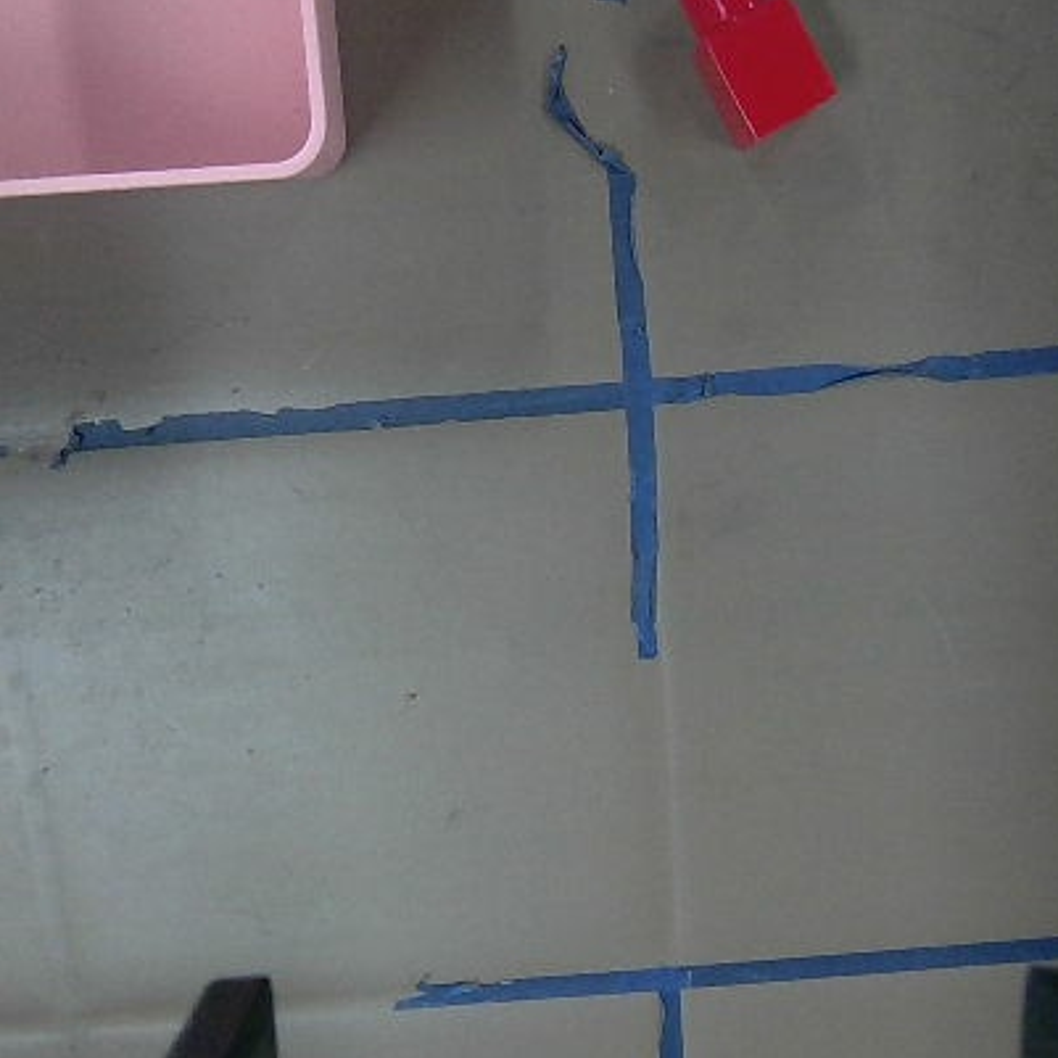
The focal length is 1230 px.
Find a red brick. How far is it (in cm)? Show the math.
Location: (758, 48)
Edges: (701, 68), (800, 18)
Apparent span = √((800 - 701)² + (68 - 18)²) = 111 px
Physical span ≈ 3.4 cm
Depth = focal length · physical span / apparent span = 1230 · 3.4 / 111 = 37.7 cm
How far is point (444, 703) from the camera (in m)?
0.473
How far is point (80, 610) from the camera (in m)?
0.461
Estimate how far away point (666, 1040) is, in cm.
51.0
